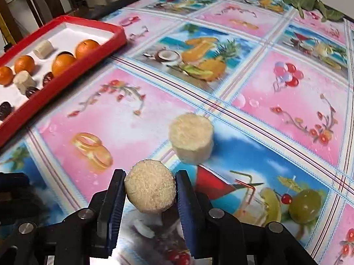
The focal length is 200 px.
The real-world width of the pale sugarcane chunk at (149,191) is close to 3.2 cm.
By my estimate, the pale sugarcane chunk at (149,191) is 10.7 cm from the camera.
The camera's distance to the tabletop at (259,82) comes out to 19.5 cm.
